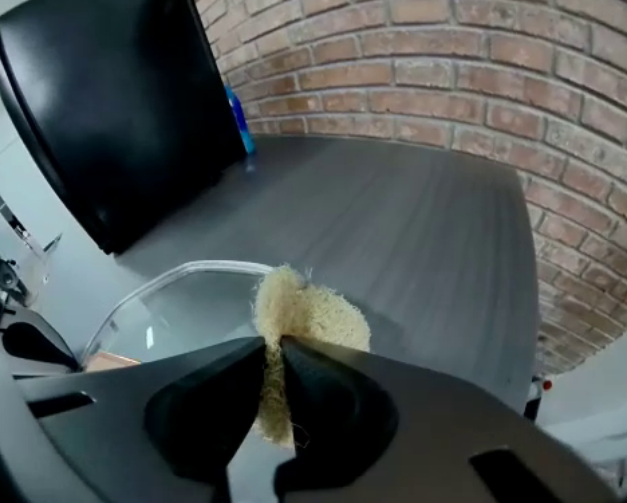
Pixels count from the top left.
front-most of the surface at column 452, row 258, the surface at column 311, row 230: The surface at column 452, row 258
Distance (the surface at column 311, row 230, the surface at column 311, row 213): 3.3 cm
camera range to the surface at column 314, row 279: 20.4 cm
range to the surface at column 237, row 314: 18.2 cm
